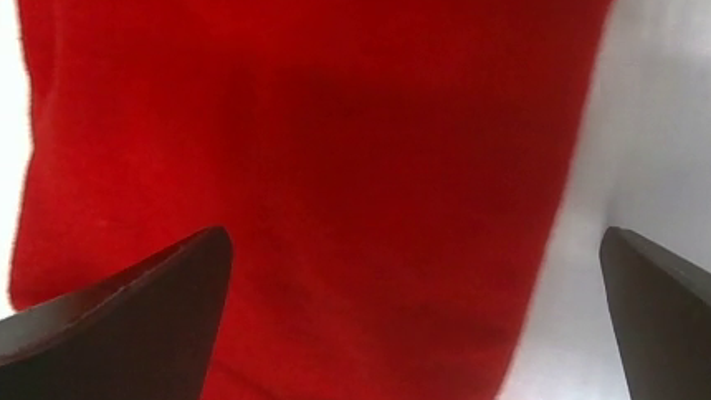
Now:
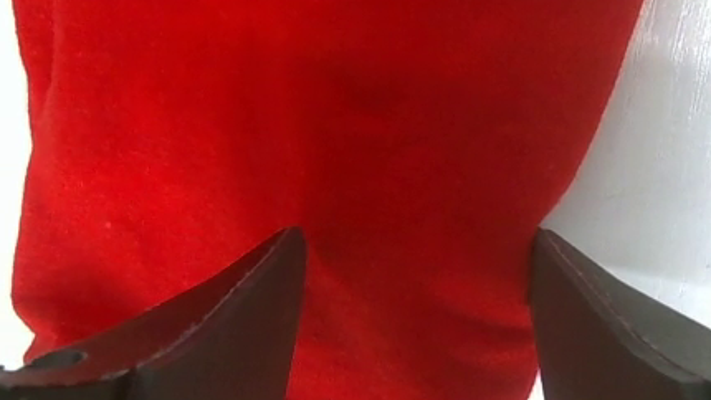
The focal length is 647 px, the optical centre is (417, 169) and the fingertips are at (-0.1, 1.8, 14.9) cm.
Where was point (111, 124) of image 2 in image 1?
[107, 129]
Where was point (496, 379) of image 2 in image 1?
[471, 376]
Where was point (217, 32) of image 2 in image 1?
[211, 44]
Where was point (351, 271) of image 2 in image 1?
[334, 271]
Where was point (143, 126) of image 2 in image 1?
[137, 131]
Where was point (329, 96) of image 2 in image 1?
[316, 106]
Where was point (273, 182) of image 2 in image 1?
[262, 186]
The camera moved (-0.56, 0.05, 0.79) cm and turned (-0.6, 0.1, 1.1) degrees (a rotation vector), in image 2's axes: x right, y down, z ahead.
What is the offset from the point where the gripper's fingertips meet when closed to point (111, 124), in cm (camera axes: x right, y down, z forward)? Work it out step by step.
Match in image 1: (107, 129)
Lens distortion: small
Without the rotation = (107, 129) rotated by (0.6, -0.1, -1.1) degrees = (105, 128)
Disparity in x = 105 - 111 = -6 px, too small to triangulate
Estimated depth ≈ 17.1 cm
Right of the camera = (x - centre x) × depth / focal length = (111 - 417) × 17.1 / 647 = -8.1 cm
Down from the camera = (y - centre y) × depth / focal length = (124 - 169) × 17.1 / 647 = -1.2 cm
From the fingertips = (right, down, depth) - fingertips = (-8.1, -1.2, 17.1) - (-0.1, 1.8, 14.9) = (-8.0, -3.0, 2.2) cm
Would closing now pinch that exact spot? no
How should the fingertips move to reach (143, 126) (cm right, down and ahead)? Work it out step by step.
Match in image 1: (137, 131)
Lens distortion: small
Without the rotation = (137, 131) rotated by (0.6, -0.1, -1.1) degrees = (135, 130)
Disparity in x = 135 - 143 = -8 px, too small to triangulate
Estimated depth ≈ 17.0 cm
Right of the camera = (x - centre x) × depth / focal length = (143 - 417) × 17.0 / 647 = -7.2 cm
Down from the camera = (y - centre y) × depth / focal length = (126 - 169) × 17.0 / 647 = -1.1 cm
From the fingertips = (right, down, depth) - fingertips = (-7.2, -1.1, 17.0) - (-0.1, 1.8, 14.9) = (-7.1, -2.9, 2.1) cm
Would closing now pinch that exact spot? no
